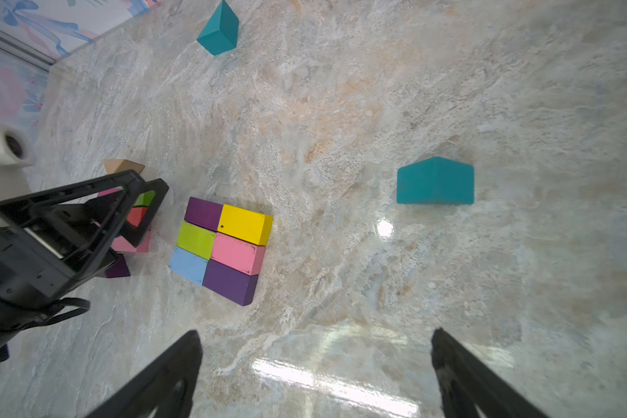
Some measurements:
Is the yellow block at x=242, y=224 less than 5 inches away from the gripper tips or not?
no
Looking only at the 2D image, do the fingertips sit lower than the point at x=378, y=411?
no
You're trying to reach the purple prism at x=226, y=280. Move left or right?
left
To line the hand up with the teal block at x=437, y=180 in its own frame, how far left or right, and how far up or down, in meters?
0.086 meters right; 0.028 meters up
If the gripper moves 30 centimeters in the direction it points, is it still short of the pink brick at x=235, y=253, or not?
no
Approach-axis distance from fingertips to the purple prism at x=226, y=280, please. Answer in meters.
0.130 meters
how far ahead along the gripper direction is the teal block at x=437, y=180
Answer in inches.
4.0 inches
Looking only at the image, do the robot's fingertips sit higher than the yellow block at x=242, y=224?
no
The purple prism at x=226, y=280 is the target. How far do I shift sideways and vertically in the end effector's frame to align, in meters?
0.102 meters left; 0.089 meters down
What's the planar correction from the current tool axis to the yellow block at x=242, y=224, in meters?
0.086 meters left; 0.040 meters down
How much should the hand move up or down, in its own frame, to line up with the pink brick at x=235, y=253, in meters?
0.065 meters down
